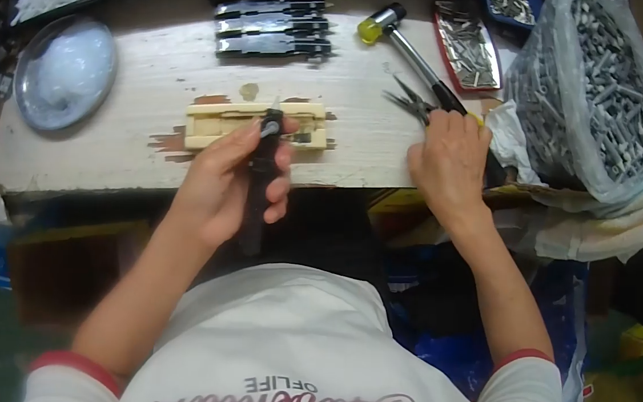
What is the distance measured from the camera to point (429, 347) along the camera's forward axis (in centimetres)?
77.4

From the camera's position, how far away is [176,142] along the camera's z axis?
1.121ft

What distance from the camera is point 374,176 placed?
37.4cm

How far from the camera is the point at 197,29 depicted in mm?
341

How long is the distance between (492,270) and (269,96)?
11.24 inches

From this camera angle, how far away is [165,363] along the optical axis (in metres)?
0.22

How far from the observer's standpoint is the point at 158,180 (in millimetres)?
338

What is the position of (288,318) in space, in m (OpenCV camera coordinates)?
(-0.026, 0.101, 0.293)

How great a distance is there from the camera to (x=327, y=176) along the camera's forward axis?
36.7 centimetres

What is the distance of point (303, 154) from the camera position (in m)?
0.35

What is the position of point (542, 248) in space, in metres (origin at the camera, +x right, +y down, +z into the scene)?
(0.332, 0.066, 0.442)

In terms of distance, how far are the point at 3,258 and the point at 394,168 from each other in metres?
0.85

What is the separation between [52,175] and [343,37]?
0.37 meters

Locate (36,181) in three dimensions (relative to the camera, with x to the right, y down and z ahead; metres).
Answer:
(-0.327, -0.024, 0.311)

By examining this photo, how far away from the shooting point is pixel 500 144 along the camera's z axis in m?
0.38

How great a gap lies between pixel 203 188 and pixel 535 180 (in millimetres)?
391
